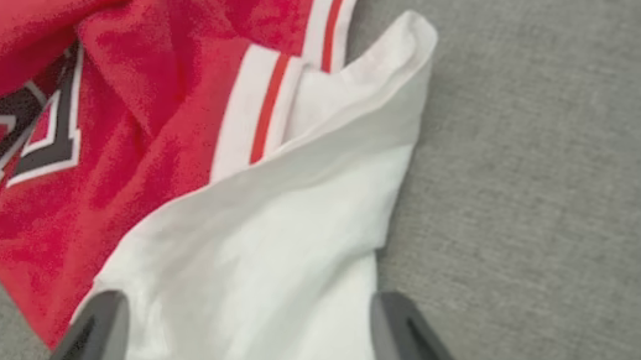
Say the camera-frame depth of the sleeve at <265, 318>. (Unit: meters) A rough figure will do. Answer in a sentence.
From the viewpoint of this photo, the sleeve at <265, 318> is 0.16 meters away.
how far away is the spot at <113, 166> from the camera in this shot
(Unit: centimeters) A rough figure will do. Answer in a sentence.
The z-distance from the camera to the spot at <113, 166> is 18 centimeters.
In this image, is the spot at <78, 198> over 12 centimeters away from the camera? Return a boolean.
true
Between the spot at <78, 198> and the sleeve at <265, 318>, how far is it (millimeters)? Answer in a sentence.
A straight line from the sleeve at <265, 318> to the spot at <78, 198> would be 69 millimeters long.
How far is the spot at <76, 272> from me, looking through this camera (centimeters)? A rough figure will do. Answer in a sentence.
From the viewpoint of this photo, the spot at <76, 272> is 17 centimeters away.
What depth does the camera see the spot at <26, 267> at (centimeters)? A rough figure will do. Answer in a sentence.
The distance from the camera to the spot at <26, 267> is 17 centimeters.
